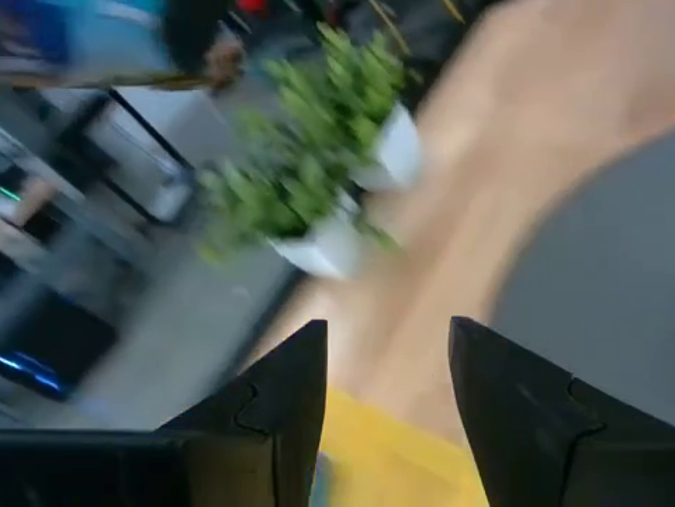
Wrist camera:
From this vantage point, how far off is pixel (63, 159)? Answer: 3.025 m.
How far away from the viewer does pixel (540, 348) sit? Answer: 0.290 m.
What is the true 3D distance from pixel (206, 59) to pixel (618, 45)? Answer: 0.448 m.
